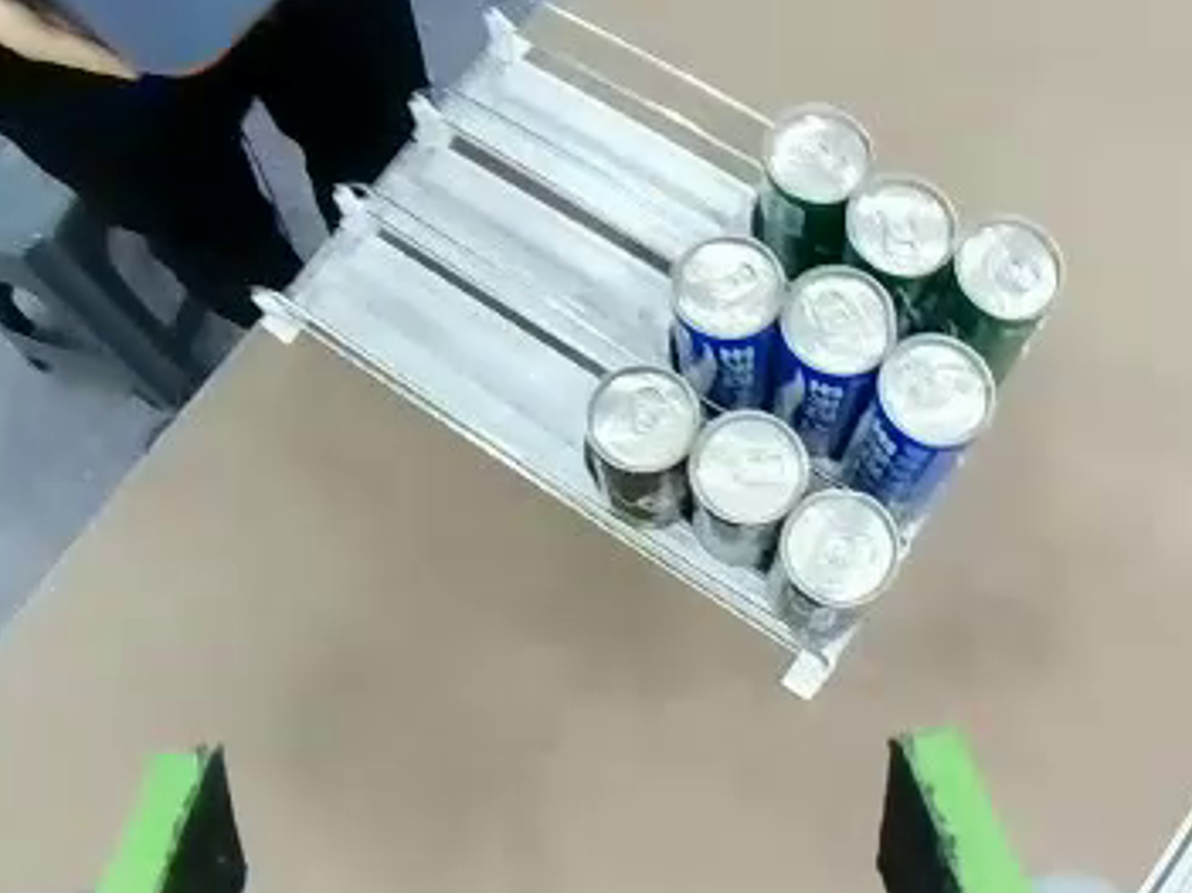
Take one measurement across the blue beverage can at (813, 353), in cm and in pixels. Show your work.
Physical size ≈ 4.3 cm
Opposite edges: (781, 341), (873, 377)
Size in pixels = √((873 − 781)² + (377 − 341)²) = 99 px
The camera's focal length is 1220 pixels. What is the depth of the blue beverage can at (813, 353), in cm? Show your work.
Depth = focal length × physical size ÷ size in pixels = 1220 × 4.3 ÷ 99 = 53.0 cm
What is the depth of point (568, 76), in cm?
75.0
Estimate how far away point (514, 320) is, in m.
0.70
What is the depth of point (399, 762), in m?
0.63
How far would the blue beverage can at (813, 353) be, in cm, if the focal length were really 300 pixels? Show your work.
Depth = focal length × physical size ÷ size in pixels = 300 × 4.3 ÷ 99 = 13.0 cm
